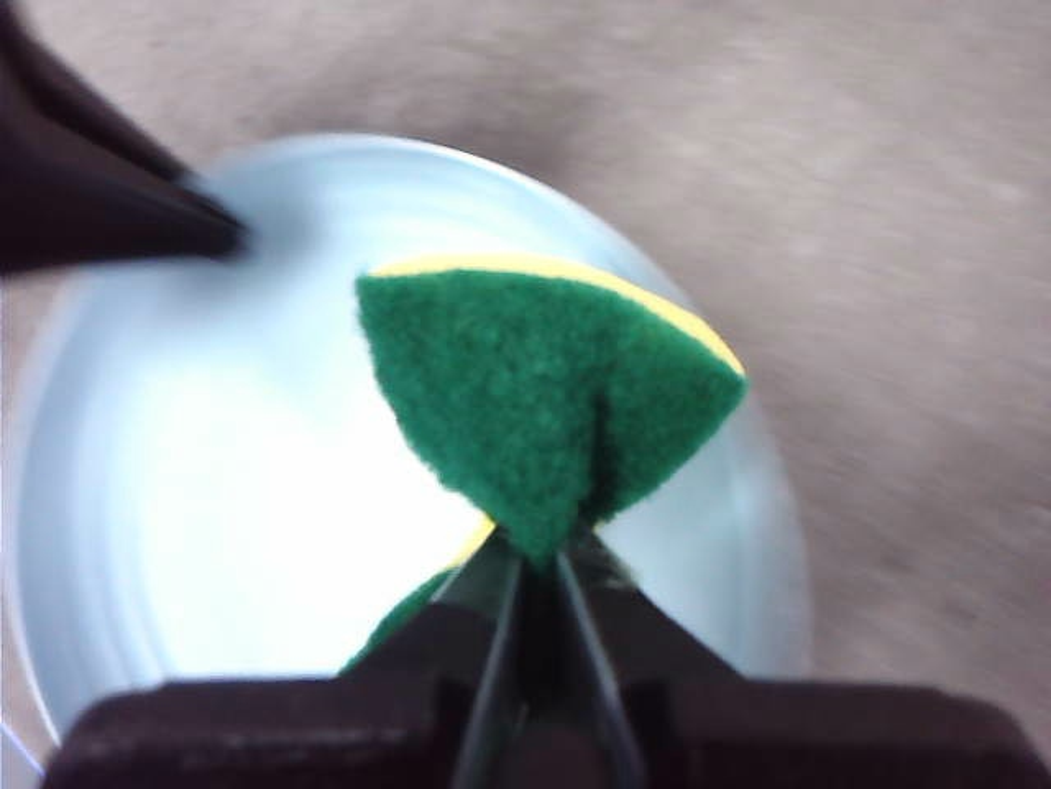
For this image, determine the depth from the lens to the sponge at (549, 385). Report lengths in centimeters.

About 12.5 cm

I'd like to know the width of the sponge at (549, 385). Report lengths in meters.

About 0.058 m

